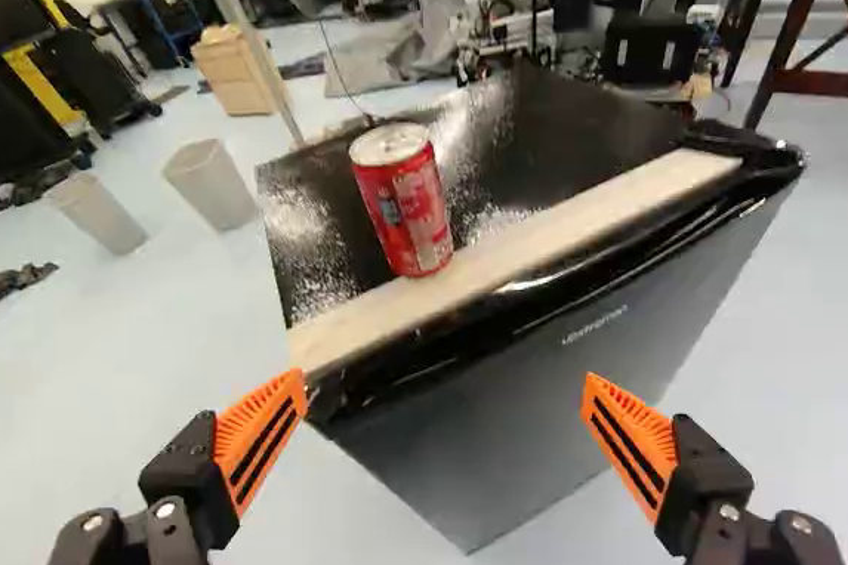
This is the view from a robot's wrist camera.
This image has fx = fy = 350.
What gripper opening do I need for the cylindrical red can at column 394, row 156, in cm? 5.6
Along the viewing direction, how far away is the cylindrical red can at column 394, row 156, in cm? 22.9
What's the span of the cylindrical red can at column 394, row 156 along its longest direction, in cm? 11.5
